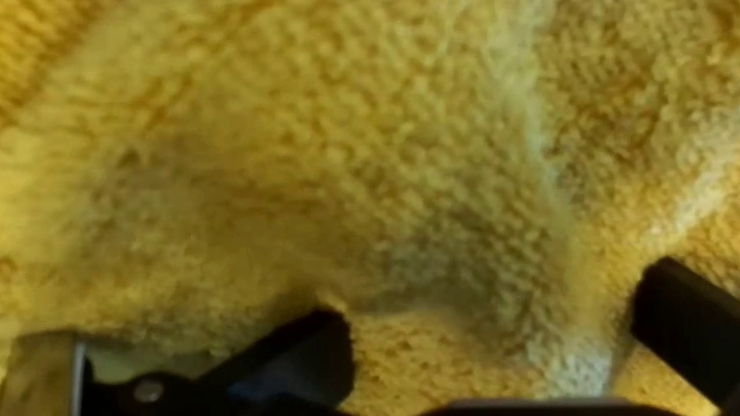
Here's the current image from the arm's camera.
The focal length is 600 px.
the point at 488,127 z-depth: 0.109m
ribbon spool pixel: no ribbon spool visible
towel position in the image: 335,85
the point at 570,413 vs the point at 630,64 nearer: the point at 570,413
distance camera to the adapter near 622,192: not in this picture
